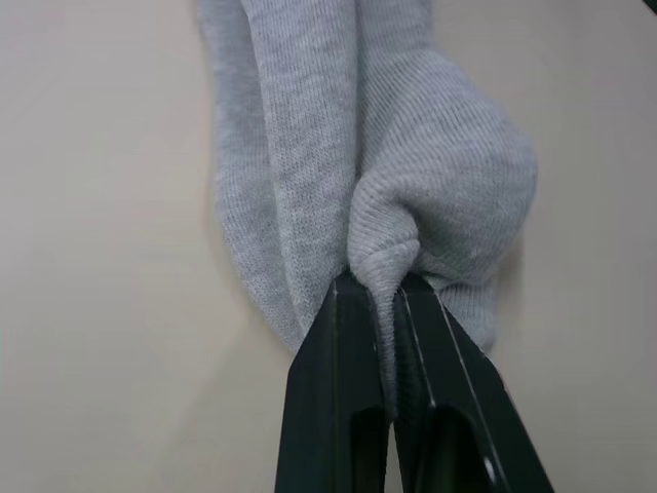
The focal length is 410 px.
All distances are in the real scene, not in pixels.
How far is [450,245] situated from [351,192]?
0.081ft

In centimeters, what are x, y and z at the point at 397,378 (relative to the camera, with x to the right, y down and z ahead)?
(1.2, 2.3, 7.0)

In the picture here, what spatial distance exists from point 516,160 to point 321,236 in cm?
4.5

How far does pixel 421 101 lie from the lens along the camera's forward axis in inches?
3.68

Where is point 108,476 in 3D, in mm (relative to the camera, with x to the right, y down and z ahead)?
(-52, 54, 95)

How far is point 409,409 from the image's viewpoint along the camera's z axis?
2.55 inches

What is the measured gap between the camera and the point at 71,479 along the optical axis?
0.10 meters

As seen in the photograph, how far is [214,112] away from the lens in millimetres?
119

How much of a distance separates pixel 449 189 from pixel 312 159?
0.03 meters

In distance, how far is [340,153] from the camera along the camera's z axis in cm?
9.4

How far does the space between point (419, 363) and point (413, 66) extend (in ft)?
0.24

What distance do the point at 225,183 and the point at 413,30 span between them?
0.07 m

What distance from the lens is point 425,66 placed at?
0.10 metres

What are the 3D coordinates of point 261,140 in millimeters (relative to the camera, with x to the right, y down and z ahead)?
(-18, -29, 109)

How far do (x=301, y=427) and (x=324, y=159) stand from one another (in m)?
0.06

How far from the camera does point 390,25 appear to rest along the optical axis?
11.0 cm

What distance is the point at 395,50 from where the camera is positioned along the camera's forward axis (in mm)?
106

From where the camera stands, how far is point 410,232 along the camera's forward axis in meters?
0.08

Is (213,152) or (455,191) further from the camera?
(213,152)
